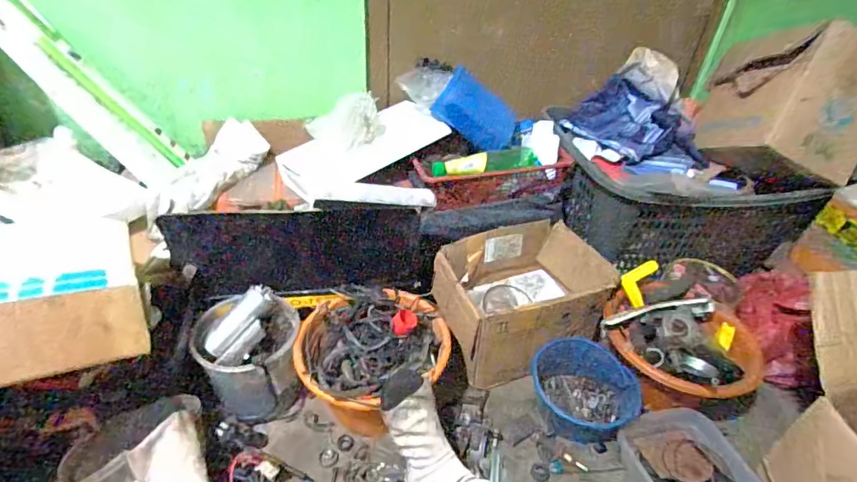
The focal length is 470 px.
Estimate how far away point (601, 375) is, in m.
0.818
